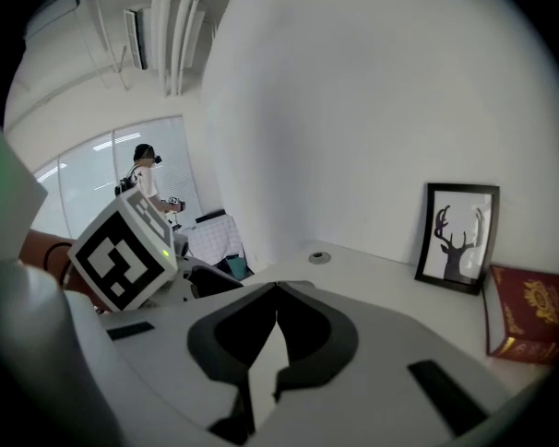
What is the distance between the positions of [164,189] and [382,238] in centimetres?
239.6

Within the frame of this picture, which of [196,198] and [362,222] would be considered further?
[196,198]

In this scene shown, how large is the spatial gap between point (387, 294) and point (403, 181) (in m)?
0.241

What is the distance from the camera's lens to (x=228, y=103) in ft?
2.590

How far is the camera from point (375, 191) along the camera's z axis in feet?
0.973

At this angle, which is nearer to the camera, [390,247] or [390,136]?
[390,136]

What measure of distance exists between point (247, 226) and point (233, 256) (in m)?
0.607

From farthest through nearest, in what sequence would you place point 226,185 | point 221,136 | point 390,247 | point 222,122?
point 226,185
point 221,136
point 222,122
point 390,247

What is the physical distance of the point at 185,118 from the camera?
1.538 m

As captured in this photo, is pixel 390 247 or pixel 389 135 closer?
pixel 389 135

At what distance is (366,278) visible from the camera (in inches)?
11.14

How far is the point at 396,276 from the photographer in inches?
9.99

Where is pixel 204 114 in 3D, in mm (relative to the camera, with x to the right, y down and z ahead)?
(-1084, -1551, 1520)

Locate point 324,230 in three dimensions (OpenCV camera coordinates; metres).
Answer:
(0.161, 0.027, 0.488)

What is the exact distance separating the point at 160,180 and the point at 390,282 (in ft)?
8.132

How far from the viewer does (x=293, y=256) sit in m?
0.457

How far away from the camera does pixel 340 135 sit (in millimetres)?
313

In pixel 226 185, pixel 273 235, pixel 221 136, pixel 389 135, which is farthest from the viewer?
pixel 226 185

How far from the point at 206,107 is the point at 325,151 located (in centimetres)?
197.6

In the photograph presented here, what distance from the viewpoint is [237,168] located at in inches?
40.17

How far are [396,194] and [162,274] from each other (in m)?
0.401

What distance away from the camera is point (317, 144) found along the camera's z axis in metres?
0.381

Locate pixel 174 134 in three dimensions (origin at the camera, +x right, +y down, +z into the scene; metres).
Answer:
(-1.558, -1.309, 1.534)
